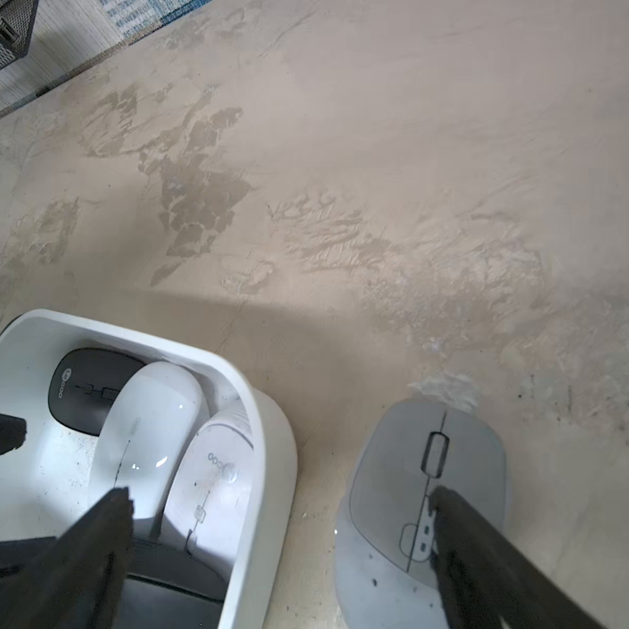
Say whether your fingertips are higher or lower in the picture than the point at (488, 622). higher
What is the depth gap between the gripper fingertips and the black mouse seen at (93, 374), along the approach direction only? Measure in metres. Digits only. 0.154
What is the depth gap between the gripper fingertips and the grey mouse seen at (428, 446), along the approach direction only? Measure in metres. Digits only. 0.052
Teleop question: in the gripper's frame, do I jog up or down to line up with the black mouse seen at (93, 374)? down
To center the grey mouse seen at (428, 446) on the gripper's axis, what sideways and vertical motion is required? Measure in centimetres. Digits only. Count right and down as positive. +6.4, +3.1
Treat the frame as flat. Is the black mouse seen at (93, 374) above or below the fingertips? above
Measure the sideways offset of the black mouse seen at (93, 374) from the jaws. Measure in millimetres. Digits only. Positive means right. -143
